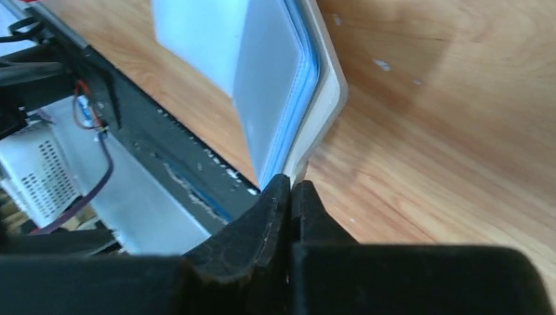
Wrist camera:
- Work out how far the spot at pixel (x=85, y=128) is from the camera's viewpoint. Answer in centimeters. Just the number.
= 59.4
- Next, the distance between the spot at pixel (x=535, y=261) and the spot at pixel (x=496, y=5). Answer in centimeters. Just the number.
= 9.7
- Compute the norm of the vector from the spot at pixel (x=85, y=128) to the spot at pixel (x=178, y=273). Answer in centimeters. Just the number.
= 62.3
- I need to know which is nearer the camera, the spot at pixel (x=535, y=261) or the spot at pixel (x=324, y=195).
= spot at pixel (x=535, y=261)
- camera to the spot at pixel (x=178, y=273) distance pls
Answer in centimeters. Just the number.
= 3.4
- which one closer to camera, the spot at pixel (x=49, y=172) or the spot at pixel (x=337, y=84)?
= spot at pixel (x=337, y=84)
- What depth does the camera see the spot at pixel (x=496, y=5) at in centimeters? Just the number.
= 11.0
